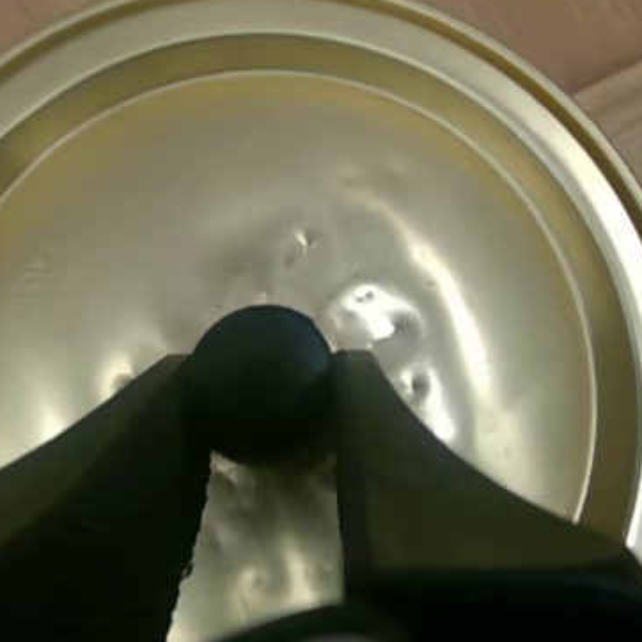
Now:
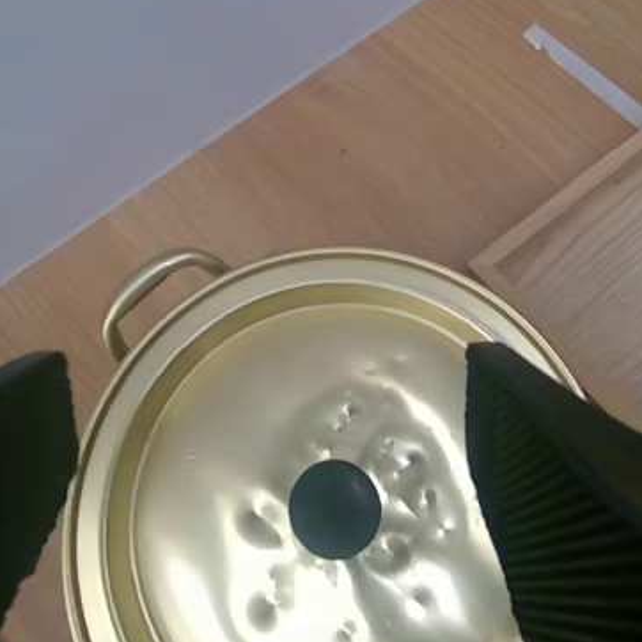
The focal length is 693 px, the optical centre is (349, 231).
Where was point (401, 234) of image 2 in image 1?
hidden
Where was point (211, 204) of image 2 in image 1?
out of view
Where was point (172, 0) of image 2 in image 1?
out of view
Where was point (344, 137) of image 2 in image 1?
out of view
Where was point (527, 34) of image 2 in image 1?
out of view
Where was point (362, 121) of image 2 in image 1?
out of view
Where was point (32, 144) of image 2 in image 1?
out of view
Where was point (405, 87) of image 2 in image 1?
out of view
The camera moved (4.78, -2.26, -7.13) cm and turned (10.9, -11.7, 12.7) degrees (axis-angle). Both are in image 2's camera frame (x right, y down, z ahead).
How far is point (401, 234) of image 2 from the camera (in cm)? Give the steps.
Same point in image 1: hidden, so can't triangulate
Depth by eye ≈ 34.0 cm
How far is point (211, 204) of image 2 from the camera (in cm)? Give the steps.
Same point in image 1: out of view, so can't triangulate
Depth by eye ≈ 35.9 cm
